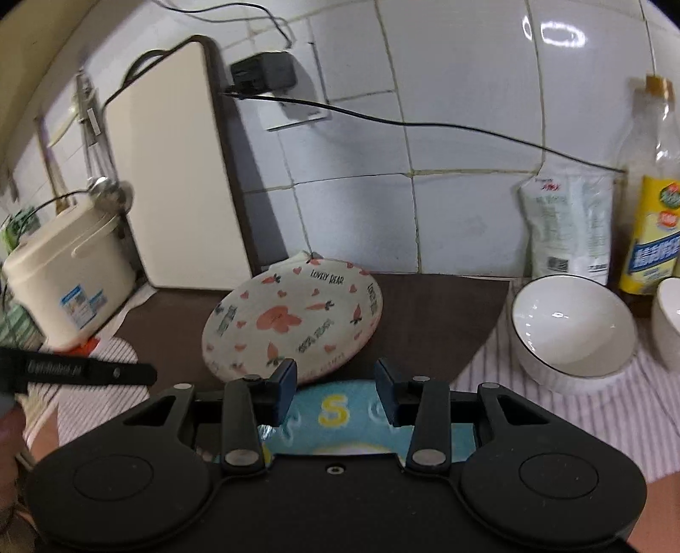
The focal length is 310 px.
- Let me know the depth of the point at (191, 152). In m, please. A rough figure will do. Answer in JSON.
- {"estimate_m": 0.34}
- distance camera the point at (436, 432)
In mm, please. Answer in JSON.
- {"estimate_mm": 65}
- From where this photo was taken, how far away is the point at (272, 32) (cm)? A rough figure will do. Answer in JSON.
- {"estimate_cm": 25}
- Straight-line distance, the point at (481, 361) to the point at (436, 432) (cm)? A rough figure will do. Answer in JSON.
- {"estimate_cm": 21}
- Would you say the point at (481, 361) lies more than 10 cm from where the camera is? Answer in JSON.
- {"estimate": true}
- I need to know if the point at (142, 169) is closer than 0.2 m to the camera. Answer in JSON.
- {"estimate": false}
